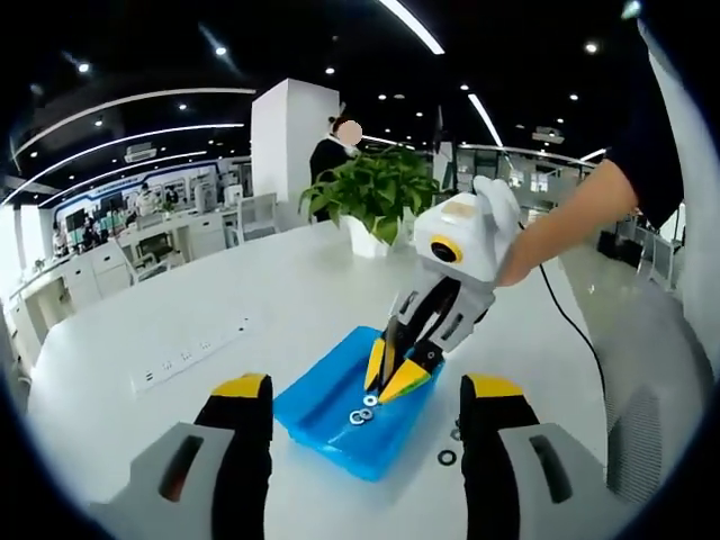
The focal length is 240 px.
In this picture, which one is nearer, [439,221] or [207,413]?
[207,413]

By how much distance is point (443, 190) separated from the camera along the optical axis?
1.836 meters

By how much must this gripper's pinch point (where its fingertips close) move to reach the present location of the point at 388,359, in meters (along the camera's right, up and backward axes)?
(0.017, -0.017, -0.077)

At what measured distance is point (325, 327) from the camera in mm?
390

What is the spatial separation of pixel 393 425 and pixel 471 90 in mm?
4533

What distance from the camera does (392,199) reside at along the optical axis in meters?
0.520

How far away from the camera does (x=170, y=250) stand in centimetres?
246.1

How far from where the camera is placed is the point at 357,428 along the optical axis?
211 mm

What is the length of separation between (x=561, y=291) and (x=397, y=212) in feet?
1.620

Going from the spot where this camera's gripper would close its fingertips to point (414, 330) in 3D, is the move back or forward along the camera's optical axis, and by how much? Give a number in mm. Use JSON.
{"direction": "forward", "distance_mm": 93}

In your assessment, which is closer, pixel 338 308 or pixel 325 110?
pixel 338 308

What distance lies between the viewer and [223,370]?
0.914 feet

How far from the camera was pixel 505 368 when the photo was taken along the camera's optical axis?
0.893ft

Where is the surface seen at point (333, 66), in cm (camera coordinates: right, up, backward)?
(-44.1, 287.5, -241.4)

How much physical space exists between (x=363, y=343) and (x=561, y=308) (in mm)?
439

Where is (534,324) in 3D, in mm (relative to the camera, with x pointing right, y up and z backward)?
(319, -101, -354)

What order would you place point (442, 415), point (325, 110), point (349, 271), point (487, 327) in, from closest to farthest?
1. point (442, 415)
2. point (487, 327)
3. point (349, 271)
4. point (325, 110)

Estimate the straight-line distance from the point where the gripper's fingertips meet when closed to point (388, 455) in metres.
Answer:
0.092

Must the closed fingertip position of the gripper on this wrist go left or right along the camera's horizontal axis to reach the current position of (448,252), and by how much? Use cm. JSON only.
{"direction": "right", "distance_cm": 5.7}

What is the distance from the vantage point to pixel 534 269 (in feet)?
1.962

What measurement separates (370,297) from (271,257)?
436 mm

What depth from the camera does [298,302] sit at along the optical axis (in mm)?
472

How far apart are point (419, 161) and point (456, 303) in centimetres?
54.9

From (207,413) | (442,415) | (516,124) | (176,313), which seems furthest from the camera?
(516,124)

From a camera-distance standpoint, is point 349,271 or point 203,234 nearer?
point 349,271

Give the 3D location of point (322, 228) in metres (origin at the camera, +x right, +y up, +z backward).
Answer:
(-0.210, 0.206, -1.151)

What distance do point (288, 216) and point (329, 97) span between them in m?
2.013
